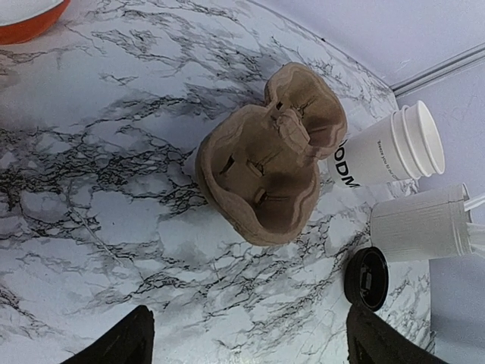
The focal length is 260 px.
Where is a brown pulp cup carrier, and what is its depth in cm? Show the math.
Pixel: (258, 174)
Opposite edges: (237, 110), (318, 196)
Size in the image = sqrt((318 - 237)**2 + (196 - 110)**2) = 118 px
Actual size ~ 10.1 cm
Depth = focal length * actual size / size in the image = 260 * 10.1 / 118 = 22.3 cm
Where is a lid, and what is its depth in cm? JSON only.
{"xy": [369, 265], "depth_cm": 32.6}
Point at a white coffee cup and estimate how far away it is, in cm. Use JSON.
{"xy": [399, 148], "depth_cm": 24.0}
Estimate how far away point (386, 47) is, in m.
0.49
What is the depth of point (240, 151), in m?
0.24
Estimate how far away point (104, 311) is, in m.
0.16
